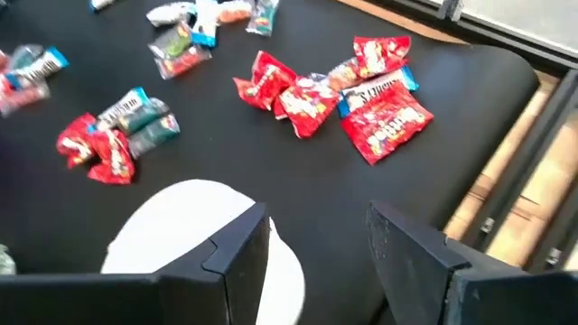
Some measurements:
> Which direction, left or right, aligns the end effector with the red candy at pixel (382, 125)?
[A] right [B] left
[A]
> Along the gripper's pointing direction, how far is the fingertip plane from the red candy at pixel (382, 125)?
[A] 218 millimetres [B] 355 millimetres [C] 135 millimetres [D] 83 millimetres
[A]
